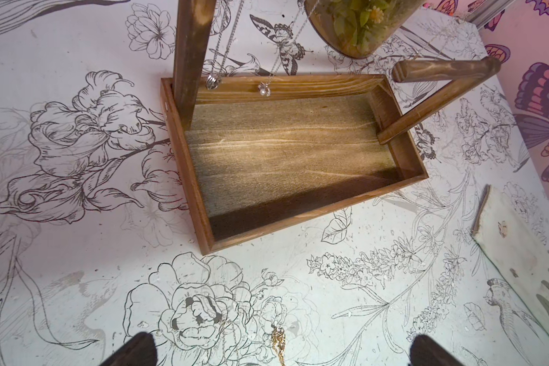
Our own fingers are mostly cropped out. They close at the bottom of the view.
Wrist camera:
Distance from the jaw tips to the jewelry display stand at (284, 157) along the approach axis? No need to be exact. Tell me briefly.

230 mm.

